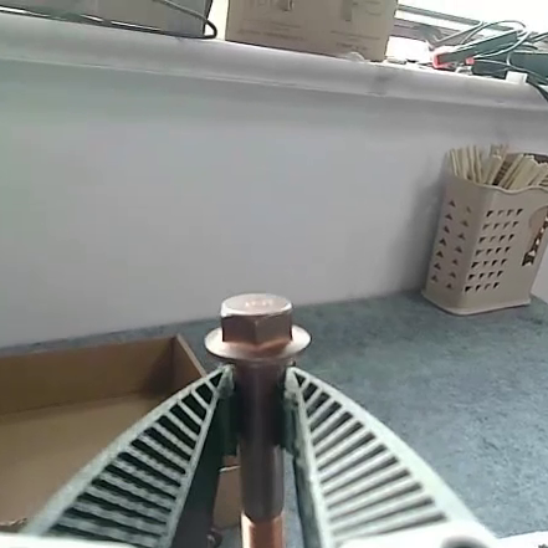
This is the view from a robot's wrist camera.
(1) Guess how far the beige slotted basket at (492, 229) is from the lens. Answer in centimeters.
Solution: Approximately 63.4 cm.
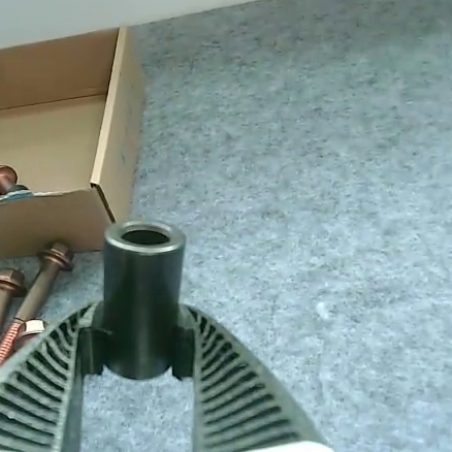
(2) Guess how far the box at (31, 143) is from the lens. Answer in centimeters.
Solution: Approximately 33.5 cm.
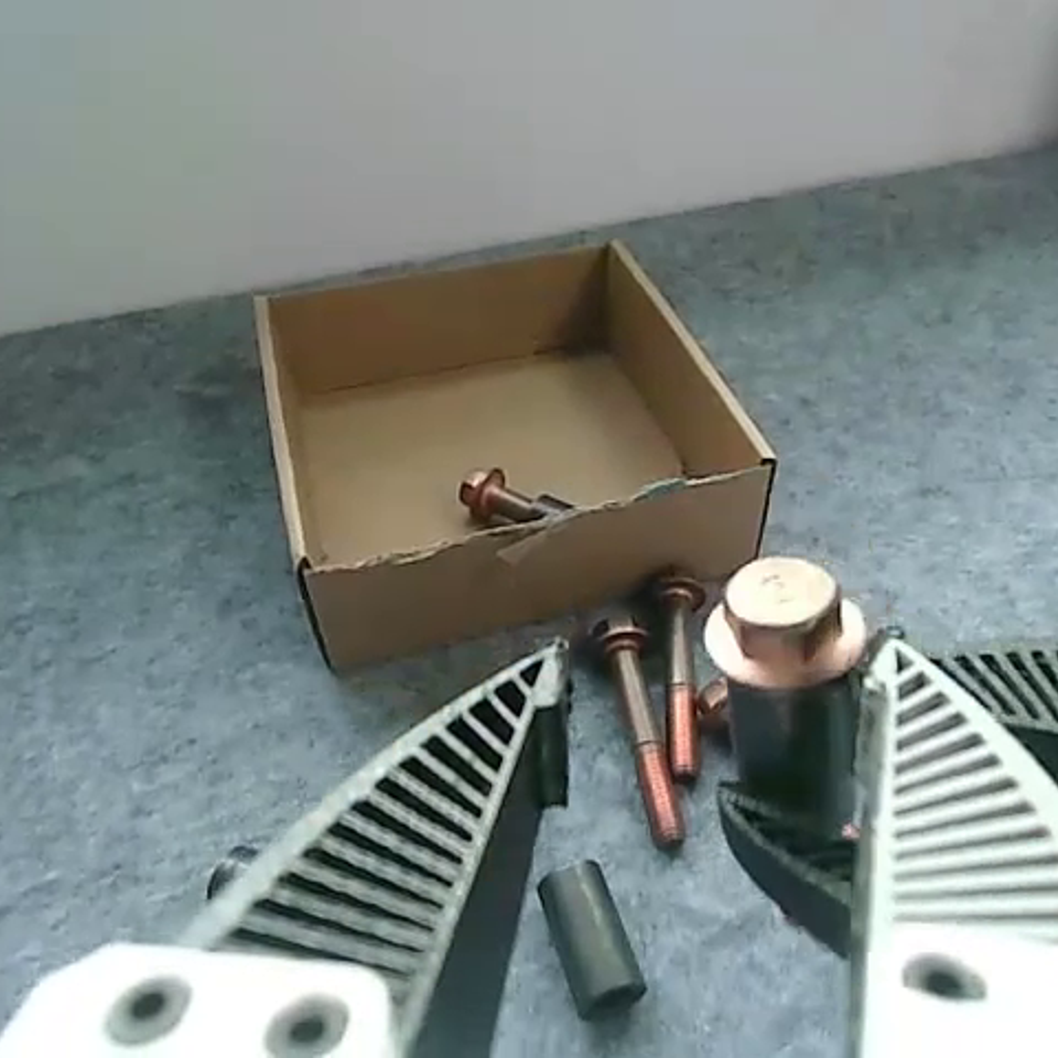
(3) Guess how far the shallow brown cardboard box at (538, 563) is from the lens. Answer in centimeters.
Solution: Approximately 31.5 cm.
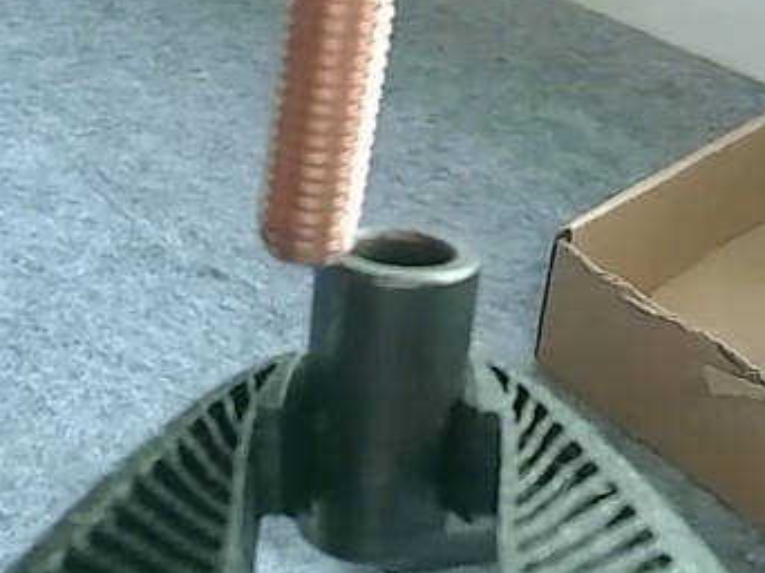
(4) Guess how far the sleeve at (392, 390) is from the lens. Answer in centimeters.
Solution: Approximately 10.8 cm.
